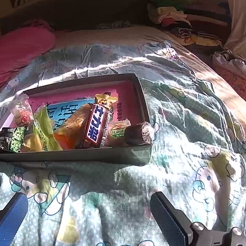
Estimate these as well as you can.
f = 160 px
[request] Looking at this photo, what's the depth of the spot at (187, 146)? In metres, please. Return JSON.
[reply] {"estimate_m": 0.241}
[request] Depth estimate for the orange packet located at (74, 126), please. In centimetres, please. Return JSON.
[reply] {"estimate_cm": 23.6}
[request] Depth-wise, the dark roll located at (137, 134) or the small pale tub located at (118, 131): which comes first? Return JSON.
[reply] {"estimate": "dark roll"}
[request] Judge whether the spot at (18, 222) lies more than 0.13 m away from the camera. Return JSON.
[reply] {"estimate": false}
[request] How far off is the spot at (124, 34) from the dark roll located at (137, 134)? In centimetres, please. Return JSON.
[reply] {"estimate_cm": 113.1}
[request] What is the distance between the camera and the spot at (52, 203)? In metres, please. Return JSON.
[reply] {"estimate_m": 0.169}
